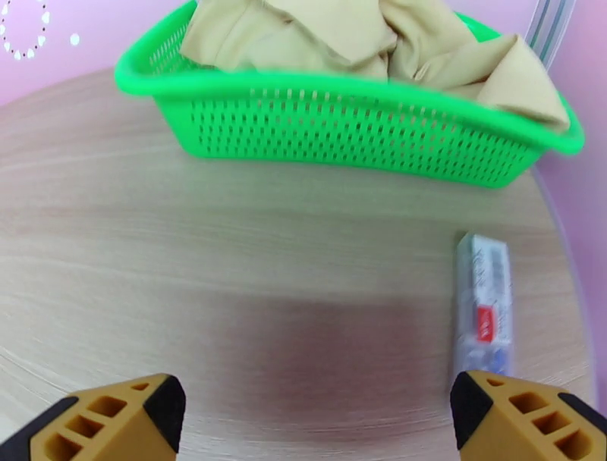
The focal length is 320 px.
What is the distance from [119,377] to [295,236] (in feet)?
0.490

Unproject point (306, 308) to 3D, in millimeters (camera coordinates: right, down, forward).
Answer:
(-5, 41, 187)

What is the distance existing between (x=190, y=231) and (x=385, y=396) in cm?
16.3

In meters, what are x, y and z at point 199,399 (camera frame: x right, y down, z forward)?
(-0.065, 0.089, 0.152)

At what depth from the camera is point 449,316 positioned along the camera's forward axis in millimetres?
189

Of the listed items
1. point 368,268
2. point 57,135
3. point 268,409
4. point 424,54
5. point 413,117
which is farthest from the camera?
point 57,135

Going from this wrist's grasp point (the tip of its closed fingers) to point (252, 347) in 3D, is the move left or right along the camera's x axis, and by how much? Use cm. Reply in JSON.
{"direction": "left", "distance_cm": 3.8}

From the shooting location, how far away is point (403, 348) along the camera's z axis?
177mm

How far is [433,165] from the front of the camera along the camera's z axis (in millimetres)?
228

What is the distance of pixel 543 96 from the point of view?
0.499 ft

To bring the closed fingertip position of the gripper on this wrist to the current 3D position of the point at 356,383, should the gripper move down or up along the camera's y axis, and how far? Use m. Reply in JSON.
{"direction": "down", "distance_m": 0.031}

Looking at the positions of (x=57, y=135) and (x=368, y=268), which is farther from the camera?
(x=57, y=135)

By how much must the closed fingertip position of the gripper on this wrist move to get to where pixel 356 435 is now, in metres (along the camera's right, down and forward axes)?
(0.020, 0.058, 0.058)

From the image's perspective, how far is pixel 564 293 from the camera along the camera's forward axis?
0.661 feet

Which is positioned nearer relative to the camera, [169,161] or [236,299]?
[236,299]

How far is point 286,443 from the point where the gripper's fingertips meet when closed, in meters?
0.082

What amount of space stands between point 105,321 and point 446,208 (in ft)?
0.857

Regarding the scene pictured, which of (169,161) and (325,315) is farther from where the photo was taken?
(169,161)

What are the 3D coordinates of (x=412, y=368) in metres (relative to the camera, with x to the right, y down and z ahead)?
(0.057, 0.075, 0.170)

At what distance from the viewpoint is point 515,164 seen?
20.8 centimetres

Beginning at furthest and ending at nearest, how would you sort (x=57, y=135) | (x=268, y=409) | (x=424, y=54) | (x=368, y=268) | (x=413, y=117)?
(x=57, y=135)
(x=424, y=54)
(x=368, y=268)
(x=413, y=117)
(x=268, y=409)

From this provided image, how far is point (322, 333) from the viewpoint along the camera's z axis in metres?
0.179

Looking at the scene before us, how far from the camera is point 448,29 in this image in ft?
0.727

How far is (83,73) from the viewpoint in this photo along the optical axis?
13.82 inches

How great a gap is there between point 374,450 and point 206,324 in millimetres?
121

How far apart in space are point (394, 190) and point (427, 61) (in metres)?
0.127

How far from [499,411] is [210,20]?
1.116ft
